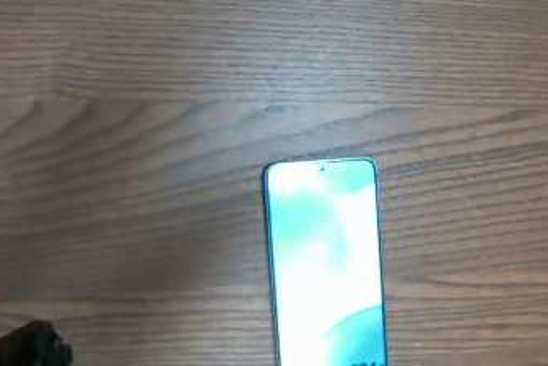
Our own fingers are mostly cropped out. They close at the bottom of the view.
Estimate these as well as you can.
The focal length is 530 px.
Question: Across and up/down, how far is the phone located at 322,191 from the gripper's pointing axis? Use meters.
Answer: It's 0.001 meters right and 0.096 meters down in the gripper's frame.

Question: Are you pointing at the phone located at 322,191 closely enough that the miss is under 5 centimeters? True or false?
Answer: false

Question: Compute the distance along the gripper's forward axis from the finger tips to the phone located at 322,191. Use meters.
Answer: Still 0.234 meters.

